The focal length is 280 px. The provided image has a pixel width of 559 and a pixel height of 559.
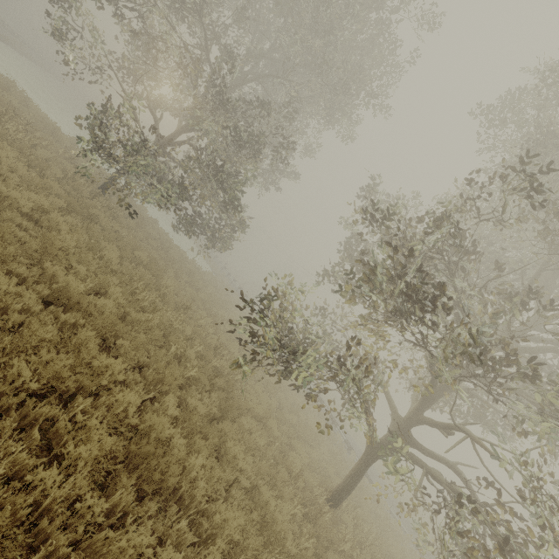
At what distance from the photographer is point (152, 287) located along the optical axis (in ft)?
31.9

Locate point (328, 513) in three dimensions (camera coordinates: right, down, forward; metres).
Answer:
(1.35, 6.40, 7.65)

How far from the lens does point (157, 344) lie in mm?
7273

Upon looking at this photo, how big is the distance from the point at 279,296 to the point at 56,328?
15.4 ft

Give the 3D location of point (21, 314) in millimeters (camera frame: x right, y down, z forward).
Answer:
(-4293, 574, 4648)

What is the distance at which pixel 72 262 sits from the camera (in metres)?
6.63

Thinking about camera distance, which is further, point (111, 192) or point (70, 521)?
point (111, 192)

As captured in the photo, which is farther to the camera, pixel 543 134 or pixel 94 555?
pixel 543 134

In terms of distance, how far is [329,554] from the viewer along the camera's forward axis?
6688 millimetres

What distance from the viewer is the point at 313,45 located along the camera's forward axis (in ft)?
35.9

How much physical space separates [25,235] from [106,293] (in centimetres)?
203

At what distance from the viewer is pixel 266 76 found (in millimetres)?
13234

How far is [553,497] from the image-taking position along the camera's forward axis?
180 inches

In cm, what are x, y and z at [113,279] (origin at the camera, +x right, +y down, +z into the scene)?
(-456, 1, 766)

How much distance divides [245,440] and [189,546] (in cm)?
301

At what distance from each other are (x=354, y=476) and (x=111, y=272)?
9869 millimetres

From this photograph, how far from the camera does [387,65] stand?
13117 mm

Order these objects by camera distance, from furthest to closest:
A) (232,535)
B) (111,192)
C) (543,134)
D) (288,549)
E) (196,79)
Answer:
(111,192) → (196,79) → (543,134) → (288,549) → (232,535)

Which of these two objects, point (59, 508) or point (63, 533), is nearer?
point (63, 533)

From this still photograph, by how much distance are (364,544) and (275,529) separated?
198 inches

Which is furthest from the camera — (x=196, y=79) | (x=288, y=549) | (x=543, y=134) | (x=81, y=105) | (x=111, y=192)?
(x=81, y=105)

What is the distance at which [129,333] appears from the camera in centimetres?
675

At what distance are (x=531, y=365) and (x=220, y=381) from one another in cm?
732
